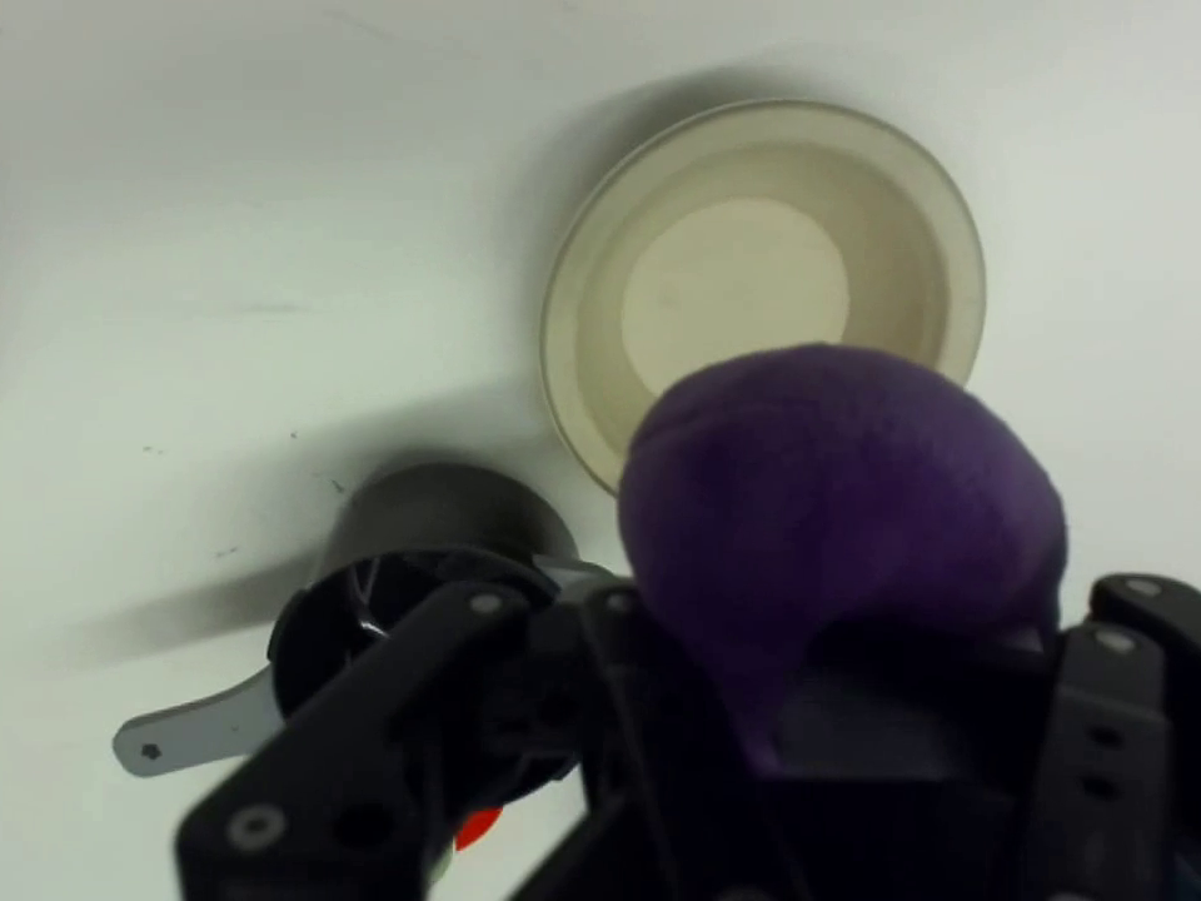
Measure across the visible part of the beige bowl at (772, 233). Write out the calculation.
Real size ≈ 14.9 cm
Edge pixels: (542, 337), (967, 206)
Size in the image = √((967 − 542)² + (337 − 206)²) = 445 px
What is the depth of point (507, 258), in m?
0.35
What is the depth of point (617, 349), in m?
0.36
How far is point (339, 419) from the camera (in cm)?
37.0
